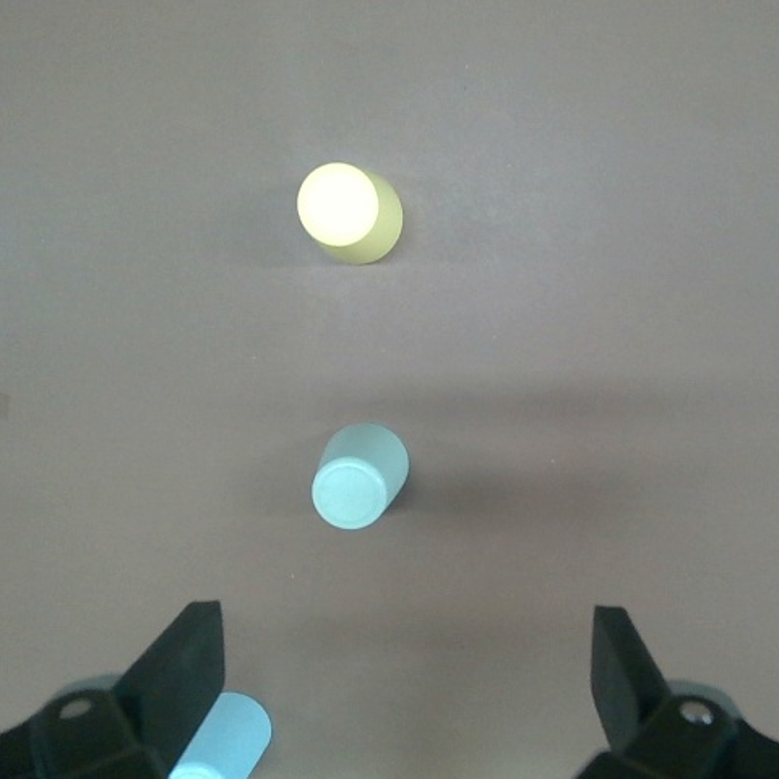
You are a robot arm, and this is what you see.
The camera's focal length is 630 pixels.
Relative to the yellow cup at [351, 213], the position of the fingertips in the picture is lower.
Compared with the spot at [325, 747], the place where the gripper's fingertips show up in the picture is higher.
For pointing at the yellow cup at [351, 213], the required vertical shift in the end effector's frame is up.
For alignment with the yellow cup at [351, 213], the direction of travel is left.
